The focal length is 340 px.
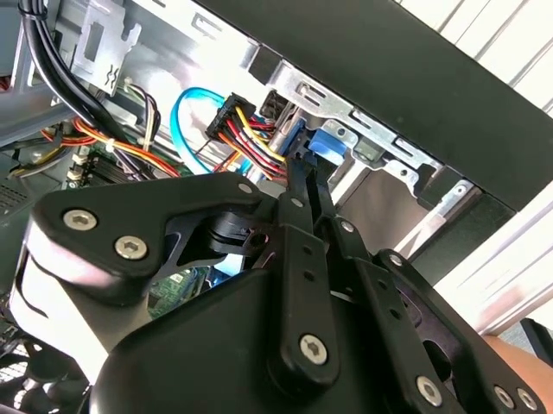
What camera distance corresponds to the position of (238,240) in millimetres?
114

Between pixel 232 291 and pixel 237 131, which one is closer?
pixel 232 291

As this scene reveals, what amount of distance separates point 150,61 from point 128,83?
40 mm

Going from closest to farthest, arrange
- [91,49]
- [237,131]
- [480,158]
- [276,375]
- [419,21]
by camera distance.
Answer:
1. [276,375]
2. [419,21]
3. [480,158]
4. [237,131]
5. [91,49]

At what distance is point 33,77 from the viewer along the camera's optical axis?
8.46 inches

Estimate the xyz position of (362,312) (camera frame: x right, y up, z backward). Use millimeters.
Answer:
(22, -27, -87)

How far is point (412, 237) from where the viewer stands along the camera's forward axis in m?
0.17

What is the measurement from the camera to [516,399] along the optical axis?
0.255ft

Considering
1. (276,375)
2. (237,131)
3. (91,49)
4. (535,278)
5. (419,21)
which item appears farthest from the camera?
(535,278)

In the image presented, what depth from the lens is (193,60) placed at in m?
0.30

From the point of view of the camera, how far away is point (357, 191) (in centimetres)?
32.7

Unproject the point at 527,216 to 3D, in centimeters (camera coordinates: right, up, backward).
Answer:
(25.2, -1.1, -33.9)

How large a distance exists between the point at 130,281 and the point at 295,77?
10.1 centimetres

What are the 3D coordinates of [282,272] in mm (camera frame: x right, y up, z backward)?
(2, -16, -82)

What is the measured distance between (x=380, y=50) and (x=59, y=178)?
1.175 feet

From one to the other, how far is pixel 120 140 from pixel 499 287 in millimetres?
413

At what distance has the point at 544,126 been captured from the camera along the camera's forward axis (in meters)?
0.13

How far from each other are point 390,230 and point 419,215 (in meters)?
0.04

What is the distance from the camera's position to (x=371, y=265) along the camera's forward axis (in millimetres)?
100

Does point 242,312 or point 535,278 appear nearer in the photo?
point 242,312

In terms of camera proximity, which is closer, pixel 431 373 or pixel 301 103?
pixel 431 373

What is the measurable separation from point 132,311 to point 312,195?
0.294ft

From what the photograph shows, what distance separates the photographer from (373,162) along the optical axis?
16.3cm
